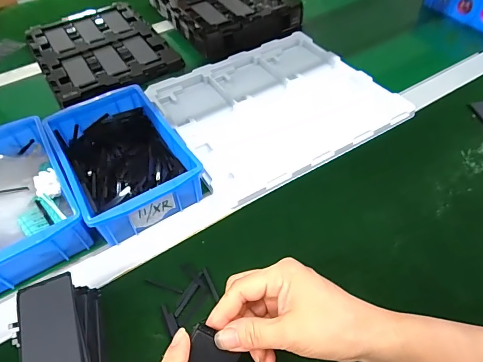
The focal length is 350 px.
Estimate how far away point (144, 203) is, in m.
0.413
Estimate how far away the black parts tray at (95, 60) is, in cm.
66.8
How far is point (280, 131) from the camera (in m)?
0.542
